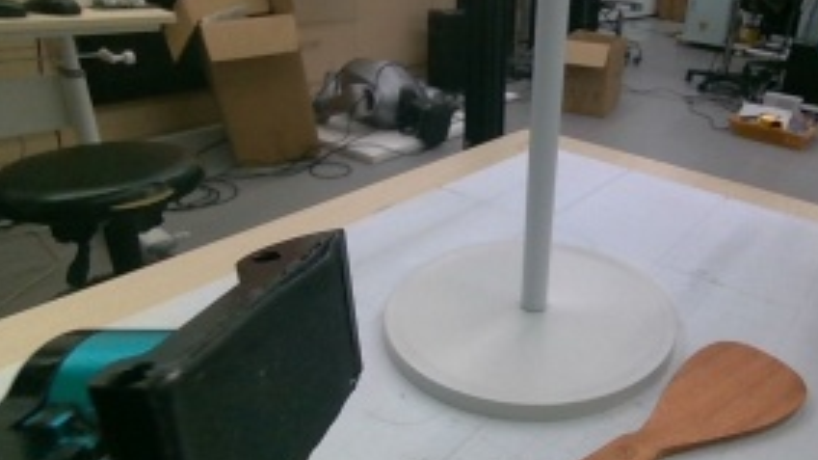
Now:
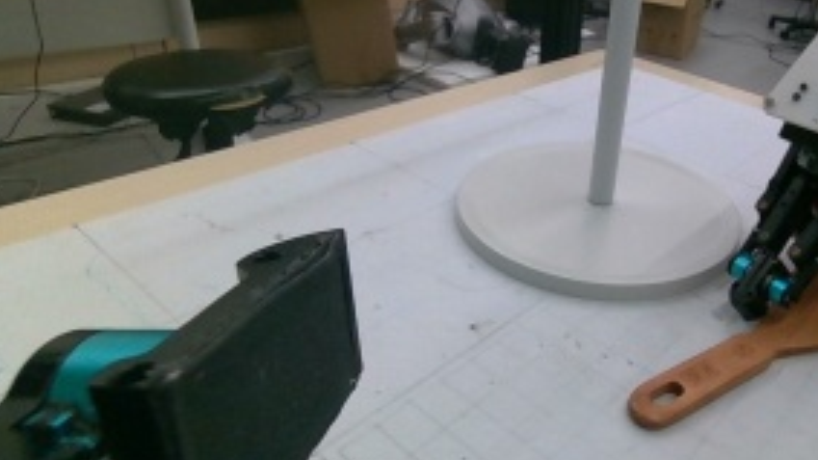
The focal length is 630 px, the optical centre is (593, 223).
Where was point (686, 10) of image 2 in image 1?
[606, 69]
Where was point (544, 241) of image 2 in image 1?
[479, 360]
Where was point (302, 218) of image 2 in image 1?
hidden
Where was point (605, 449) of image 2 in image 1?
out of view
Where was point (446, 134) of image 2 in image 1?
[370, 240]
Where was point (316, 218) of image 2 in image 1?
hidden
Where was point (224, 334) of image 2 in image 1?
on the gripper
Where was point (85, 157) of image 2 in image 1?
out of view
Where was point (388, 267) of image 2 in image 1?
hidden
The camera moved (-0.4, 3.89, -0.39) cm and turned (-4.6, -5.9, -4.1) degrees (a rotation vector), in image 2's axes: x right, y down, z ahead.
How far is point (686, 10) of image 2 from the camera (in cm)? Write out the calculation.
Same point in image 1: (606, 69)
Lens distortion: small
Without the rotation = (606, 69) rotated by (4.6, 5.9, 4.1) degrees = (686, 16)
Disparity in y = 16 - 10 = 6 px, too small to triangulate
Estimated depth ≈ 297.0 cm
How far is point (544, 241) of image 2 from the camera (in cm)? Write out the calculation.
Same point in image 1: (479, 360)
Lens distortion: small
Without the rotation = (479, 360) rotated by (4.6, 5.9, 4.1) degrees = (539, 300)
Disparity in y = 300 - 241 = 59 px
Pixels from centre = 300 - 223 = 77 px
Depth = (focal length * move down - pixels from centre * move ahead) / disparity = (630 * 3.89 - 77 * (-0.39)) / 59 = (2450.7 - (-30.03)) / 59 = 2480.73 / 59 = 42.0 cm
